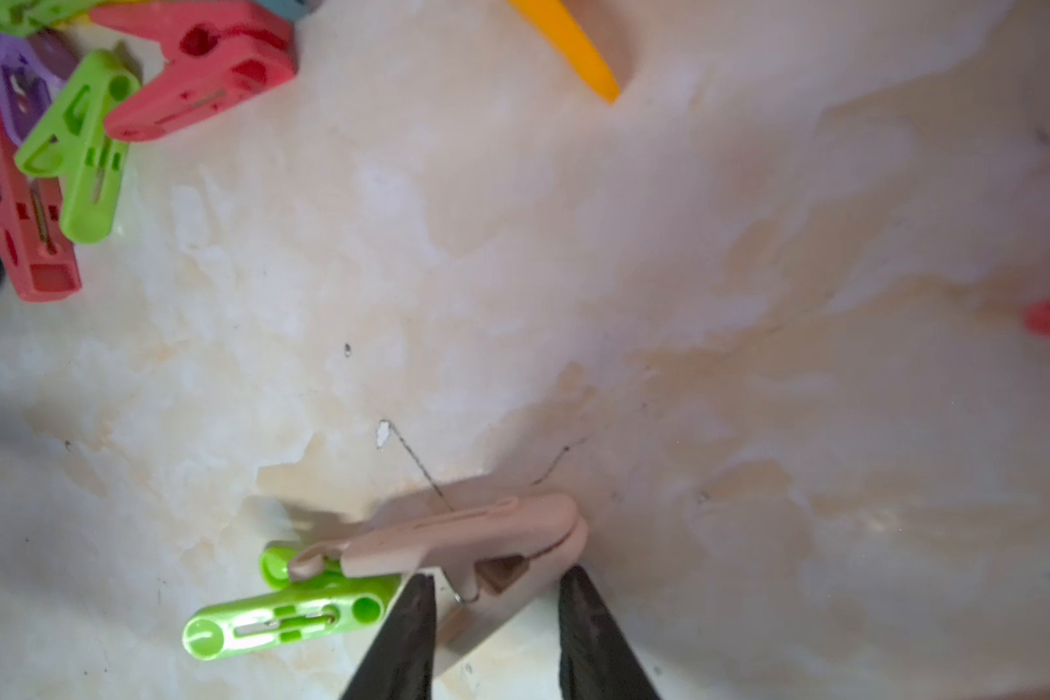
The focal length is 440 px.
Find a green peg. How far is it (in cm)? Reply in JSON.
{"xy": [291, 614], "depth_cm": 10.8}
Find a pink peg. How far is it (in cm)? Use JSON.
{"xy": [462, 537], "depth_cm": 9.3}
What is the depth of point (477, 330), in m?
0.098
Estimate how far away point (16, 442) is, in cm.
18.1
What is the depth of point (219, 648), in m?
0.109
